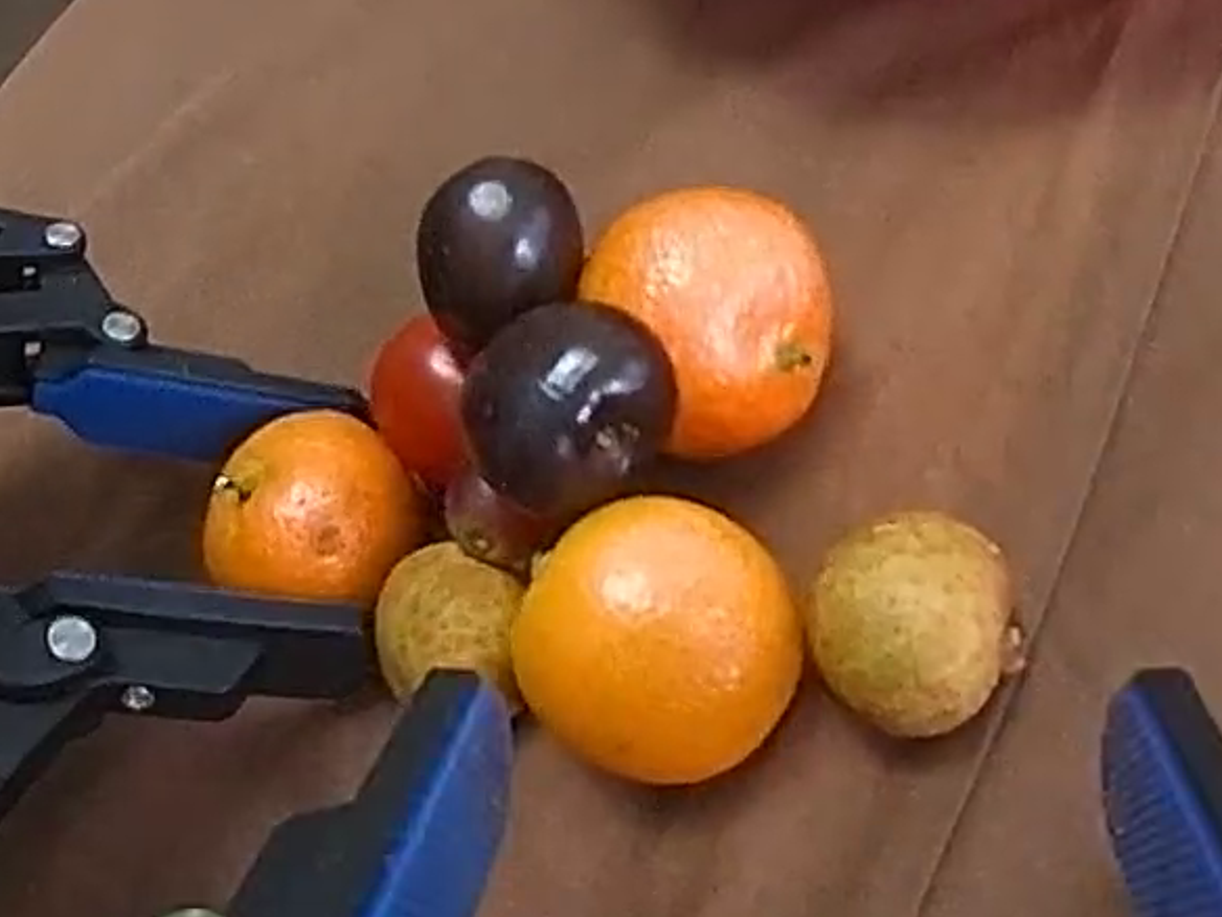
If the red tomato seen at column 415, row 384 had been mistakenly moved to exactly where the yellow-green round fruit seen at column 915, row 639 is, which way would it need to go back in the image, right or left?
left
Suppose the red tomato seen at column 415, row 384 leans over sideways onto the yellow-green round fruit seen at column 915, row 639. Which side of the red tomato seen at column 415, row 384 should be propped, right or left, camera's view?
right
